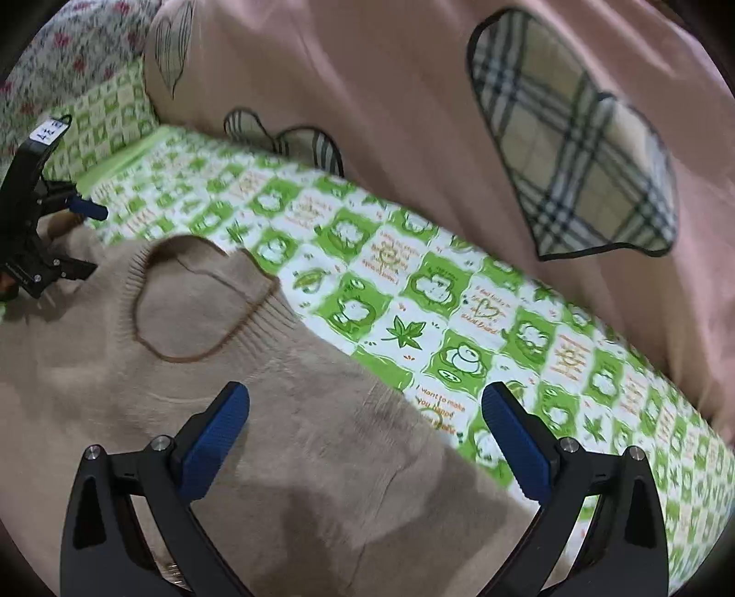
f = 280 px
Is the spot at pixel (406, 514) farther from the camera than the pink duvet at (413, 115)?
No

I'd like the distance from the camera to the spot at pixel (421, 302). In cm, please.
19.5 cm

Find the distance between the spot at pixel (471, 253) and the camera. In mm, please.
218 mm

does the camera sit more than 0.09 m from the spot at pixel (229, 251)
Yes

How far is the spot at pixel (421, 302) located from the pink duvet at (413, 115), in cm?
13.9 cm

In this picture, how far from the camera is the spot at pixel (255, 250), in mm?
212 mm

